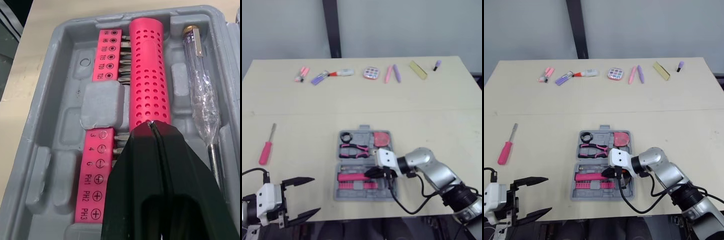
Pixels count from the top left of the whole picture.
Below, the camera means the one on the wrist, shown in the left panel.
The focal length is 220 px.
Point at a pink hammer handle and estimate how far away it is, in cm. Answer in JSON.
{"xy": [148, 79], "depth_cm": 13.1}
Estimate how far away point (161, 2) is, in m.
0.193
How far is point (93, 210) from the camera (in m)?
0.104
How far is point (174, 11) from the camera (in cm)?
16.0
